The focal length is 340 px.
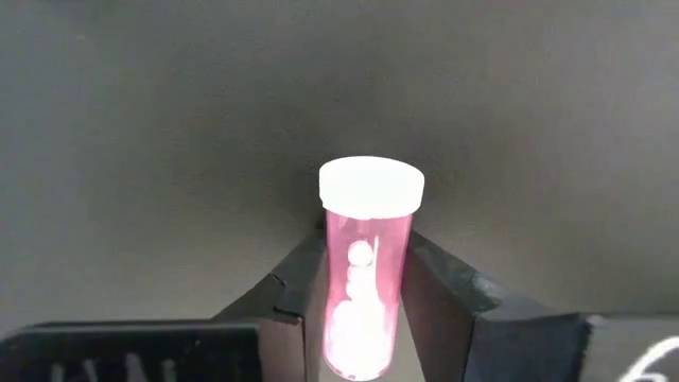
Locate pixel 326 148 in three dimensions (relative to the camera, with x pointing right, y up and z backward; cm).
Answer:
(-0.3, 1.3, -10.6)

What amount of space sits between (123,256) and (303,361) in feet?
0.277

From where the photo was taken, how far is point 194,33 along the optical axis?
0.093 m

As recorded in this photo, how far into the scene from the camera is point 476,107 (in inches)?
4.04

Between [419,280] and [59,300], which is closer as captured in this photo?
[419,280]

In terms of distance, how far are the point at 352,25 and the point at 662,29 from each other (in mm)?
86

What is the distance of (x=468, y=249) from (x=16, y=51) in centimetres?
14.7

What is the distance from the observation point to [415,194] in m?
0.081

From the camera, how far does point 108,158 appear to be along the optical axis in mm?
105

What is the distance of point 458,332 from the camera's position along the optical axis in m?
0.064

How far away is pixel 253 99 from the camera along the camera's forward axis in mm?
100

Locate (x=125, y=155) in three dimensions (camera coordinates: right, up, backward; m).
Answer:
(-0.064, 0.011, -0.105)

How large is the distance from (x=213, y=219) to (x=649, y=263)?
0.501ft

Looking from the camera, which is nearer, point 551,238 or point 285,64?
point 285,64

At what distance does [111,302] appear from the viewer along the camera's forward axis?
4.90 inches

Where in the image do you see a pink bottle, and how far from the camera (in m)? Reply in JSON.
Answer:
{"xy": [365, 287], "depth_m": 0.089}

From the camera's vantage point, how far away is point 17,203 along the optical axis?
109 mm
